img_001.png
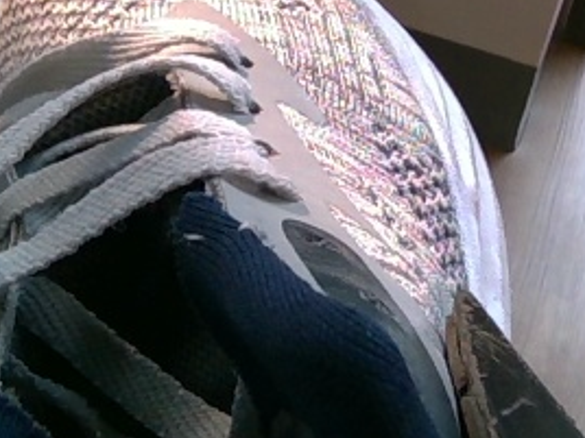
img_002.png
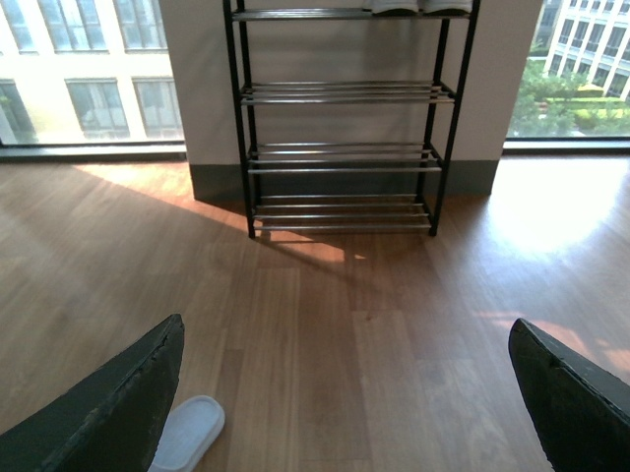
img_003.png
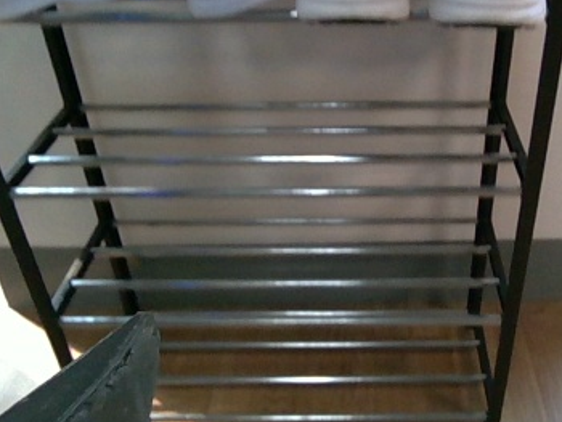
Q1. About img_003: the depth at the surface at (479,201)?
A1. 81.3 cm

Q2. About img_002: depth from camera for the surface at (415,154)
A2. 119.9 cm

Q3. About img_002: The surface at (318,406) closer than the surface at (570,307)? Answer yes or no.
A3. yes

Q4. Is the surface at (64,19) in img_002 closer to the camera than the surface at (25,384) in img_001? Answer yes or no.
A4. no

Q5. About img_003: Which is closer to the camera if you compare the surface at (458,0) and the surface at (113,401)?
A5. the surface at (113,401)

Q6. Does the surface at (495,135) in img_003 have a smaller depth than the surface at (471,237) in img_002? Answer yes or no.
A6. yes

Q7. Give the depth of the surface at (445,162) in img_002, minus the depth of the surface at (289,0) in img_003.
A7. 46.6 cm

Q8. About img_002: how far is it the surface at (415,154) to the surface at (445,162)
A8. 19.5 cm

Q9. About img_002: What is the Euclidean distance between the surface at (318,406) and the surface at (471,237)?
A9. 65.0 cm

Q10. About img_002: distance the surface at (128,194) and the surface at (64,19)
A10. 62.8 cm

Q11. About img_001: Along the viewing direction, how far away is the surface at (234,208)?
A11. 9.1 cm

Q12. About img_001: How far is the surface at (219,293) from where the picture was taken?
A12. 8.0 cm

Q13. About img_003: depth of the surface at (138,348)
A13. 9.4 cm

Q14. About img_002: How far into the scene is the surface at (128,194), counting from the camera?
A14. 126.1 cm

